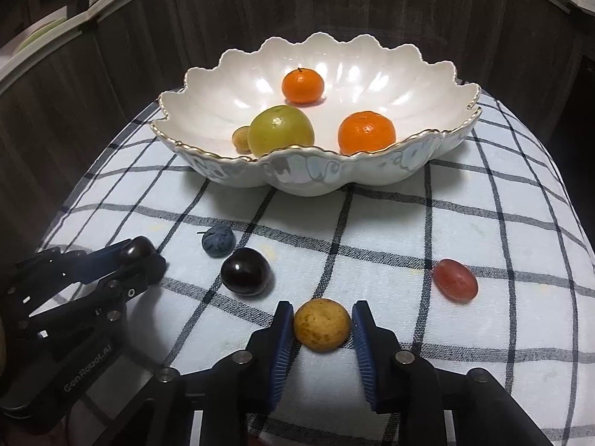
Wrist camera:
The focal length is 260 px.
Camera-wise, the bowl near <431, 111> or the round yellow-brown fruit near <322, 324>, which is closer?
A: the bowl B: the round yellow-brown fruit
B
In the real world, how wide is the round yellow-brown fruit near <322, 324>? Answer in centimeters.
2.6 cm.
